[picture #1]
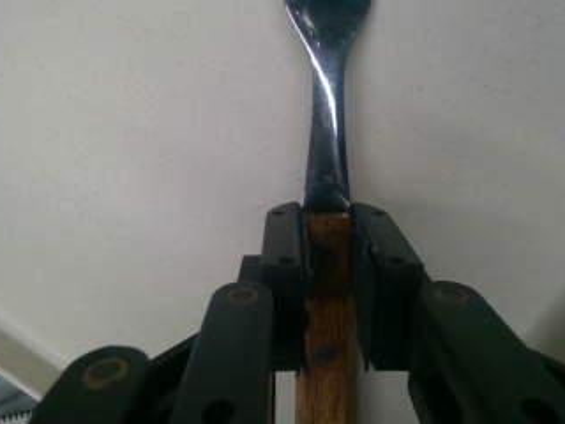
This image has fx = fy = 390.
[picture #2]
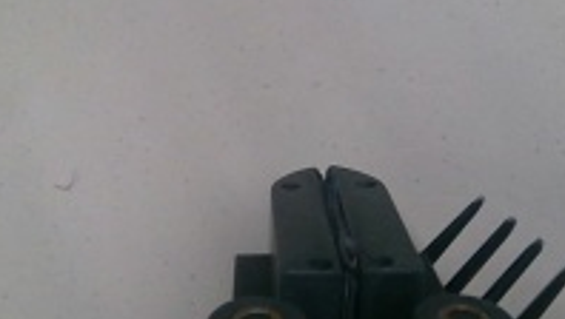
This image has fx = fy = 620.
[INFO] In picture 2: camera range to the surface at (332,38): 13.7 cm
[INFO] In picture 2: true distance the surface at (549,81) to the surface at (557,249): 3.7 cm
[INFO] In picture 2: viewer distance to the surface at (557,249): 11.9 cm
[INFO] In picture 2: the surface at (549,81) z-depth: 13.4 cm
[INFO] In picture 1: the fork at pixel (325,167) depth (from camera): 9.2 cm
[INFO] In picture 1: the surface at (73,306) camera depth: 15.0 cm
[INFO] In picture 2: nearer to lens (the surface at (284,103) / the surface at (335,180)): the surface at (335,180)
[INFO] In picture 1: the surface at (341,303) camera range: 9.4 cm
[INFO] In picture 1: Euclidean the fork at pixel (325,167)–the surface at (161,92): 6.4 cm
